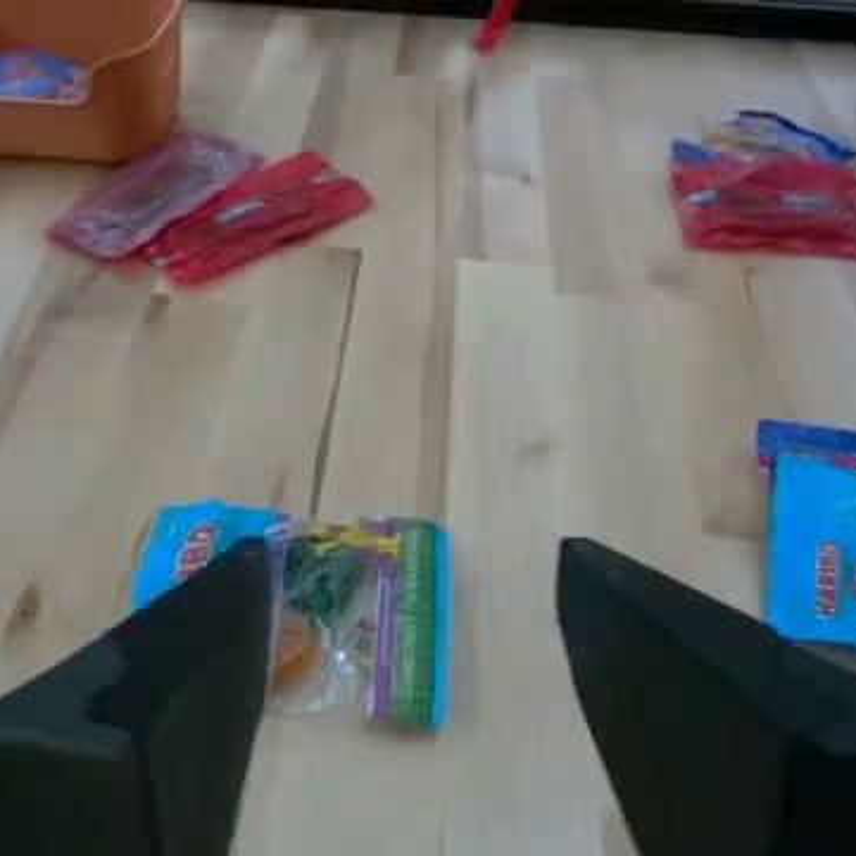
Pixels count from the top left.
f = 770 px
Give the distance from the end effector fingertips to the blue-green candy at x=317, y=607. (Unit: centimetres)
13.0cm
